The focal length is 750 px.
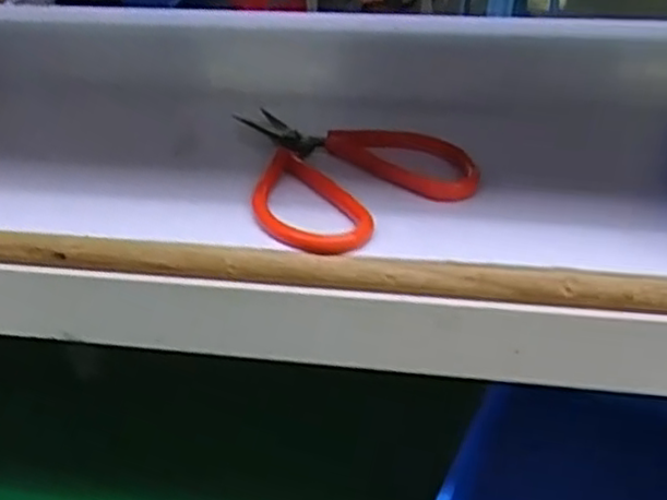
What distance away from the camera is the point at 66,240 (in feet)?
0.991

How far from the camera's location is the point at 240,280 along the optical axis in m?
0.295

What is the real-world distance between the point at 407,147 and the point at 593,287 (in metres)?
0.112

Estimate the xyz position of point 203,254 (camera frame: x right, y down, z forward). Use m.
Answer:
(-0.052, 0.002, 0.297)

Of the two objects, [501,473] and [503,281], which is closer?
[503,281]

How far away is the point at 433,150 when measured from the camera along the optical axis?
340 millimetres

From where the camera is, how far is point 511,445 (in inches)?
19.72

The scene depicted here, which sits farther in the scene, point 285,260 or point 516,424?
point 516,424

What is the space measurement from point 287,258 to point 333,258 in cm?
1.8

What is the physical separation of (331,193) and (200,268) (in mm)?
64

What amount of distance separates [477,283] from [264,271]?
0.270 feet

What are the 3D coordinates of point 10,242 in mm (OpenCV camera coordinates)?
(-129, -3, 296)

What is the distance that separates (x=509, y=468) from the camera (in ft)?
1.631

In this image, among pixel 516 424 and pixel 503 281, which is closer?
pixel 503 281

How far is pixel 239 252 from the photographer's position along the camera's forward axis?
29.3 centimetres

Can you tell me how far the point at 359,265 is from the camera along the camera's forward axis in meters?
0.287

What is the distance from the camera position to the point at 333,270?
0.947ft

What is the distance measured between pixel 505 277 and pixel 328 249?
0.069 meters

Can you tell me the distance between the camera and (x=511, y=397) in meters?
0.506

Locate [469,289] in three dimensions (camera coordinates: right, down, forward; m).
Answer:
(0.052, 0.015, 0.283)

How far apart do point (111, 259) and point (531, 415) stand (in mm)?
319
